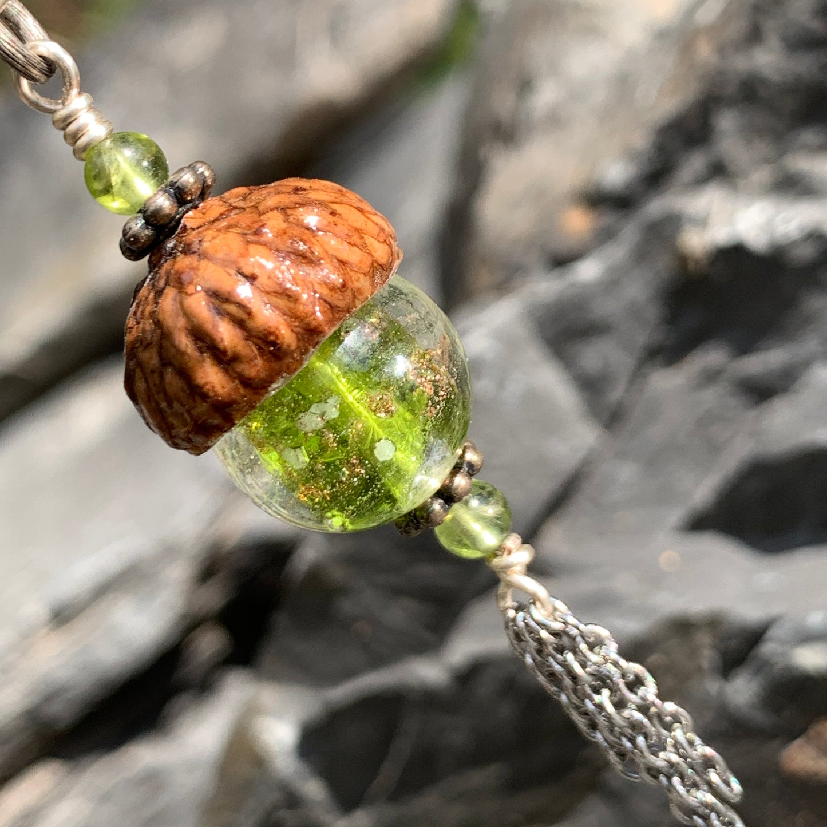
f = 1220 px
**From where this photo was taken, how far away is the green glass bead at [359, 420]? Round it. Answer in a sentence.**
The range from the camera to the green glass bead at [359, 420] is 0.06 meters.

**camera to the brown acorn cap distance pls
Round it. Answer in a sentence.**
The range from the camera to the brown acorn cap is 0.06 meters.

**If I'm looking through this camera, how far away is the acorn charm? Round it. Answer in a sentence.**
In this image, the depth of the acorn charm is roughly 0.06 meters.

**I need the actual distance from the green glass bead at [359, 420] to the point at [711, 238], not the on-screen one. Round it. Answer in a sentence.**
A string stretched from the green glass bead at [359, 420] to the point at [711, 238] would measure 0.04 meters.

